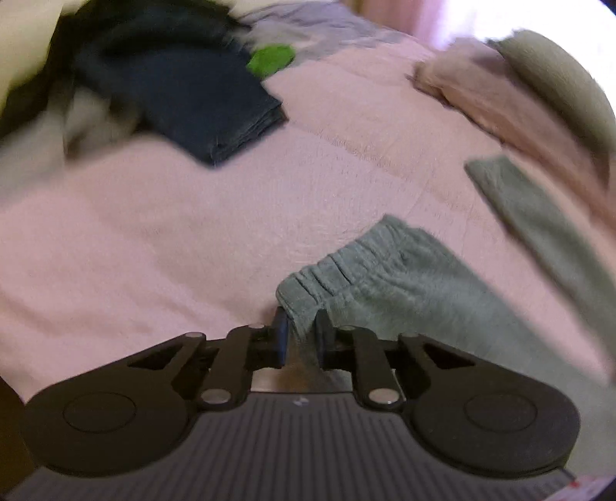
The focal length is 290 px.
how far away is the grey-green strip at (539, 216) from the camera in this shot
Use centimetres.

about 33.0 centimetres

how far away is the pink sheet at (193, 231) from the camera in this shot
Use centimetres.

about 23.2 centimetres

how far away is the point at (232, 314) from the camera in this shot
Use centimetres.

about 19.3 centimetres

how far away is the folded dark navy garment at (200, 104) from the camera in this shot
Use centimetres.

about 29.5 centimetres

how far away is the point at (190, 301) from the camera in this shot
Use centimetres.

about 19.3 centimetres

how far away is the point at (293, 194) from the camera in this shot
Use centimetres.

about 28.7 centimetres

